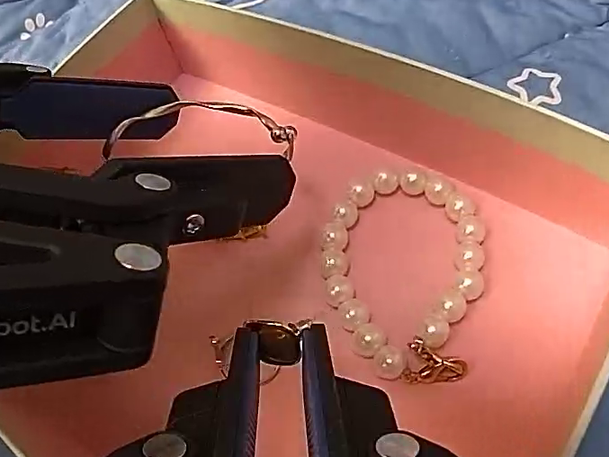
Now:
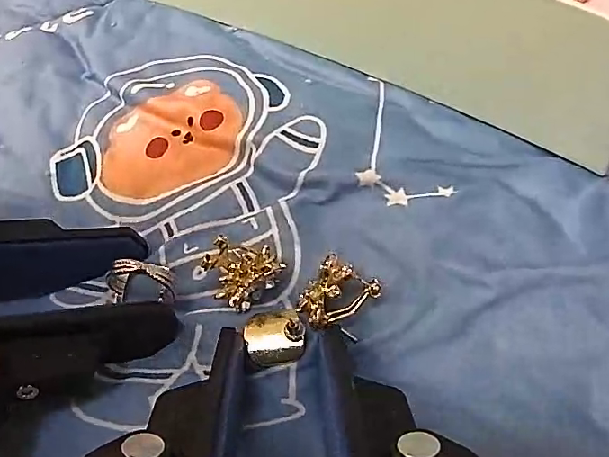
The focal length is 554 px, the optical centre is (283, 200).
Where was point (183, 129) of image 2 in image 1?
out of view
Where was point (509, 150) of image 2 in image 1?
out of view
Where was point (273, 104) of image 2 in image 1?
out of view
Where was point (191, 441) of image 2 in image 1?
on the gripper
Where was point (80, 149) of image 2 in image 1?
out of view
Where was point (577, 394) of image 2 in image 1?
out of view
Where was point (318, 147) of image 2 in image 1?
out of view
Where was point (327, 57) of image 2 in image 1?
out of view
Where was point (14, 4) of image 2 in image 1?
out of view
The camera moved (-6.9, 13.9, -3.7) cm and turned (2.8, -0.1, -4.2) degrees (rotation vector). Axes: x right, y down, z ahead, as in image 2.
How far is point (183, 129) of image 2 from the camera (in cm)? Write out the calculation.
In image 1: out of view, so can't triangulate
Estimated depth: about 16.2 cm
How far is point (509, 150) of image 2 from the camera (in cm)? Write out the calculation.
In image 1: out of view, so can't triangulate
Estimated depth: about 14.2 cm
